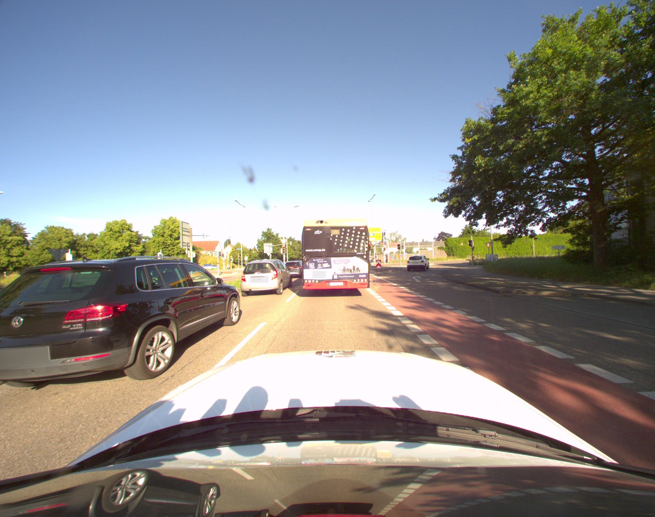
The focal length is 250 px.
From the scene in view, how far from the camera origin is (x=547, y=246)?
65.8 metres

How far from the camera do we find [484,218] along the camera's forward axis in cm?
1790

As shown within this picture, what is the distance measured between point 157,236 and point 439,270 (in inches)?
2337

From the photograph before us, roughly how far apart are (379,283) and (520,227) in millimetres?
10142

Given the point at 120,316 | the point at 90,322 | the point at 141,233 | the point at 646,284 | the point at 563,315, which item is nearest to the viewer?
the point at 90,322

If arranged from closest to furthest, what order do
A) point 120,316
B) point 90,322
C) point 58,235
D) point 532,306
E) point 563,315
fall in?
point 90,322, point 120,316, point 563,315, point 532,306, point 58,235

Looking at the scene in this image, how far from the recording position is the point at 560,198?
11.1 m

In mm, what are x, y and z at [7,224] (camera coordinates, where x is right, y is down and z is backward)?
(-76919, -7606, -58149)

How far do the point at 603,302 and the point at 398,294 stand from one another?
6.04 meters

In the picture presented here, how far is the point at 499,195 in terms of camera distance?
49.6 feet

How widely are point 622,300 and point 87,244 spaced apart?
272 feet

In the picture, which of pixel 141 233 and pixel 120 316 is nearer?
pixel 120 316

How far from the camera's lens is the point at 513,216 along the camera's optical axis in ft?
50.1

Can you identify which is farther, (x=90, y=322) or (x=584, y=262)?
(x=584, y=262)

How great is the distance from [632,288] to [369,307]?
9.59 meters

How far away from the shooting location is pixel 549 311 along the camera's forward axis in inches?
265

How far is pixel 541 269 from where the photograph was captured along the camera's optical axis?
43.1ft

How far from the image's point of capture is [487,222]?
57.4ft

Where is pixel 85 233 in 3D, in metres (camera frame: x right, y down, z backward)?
(-60.10, -5.58, -59.59)

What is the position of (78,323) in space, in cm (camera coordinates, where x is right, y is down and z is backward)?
(-281, 73, -272)

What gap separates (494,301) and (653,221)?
662 inches

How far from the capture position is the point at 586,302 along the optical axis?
7.55 meters

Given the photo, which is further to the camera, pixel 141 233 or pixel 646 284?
pixel 141 233
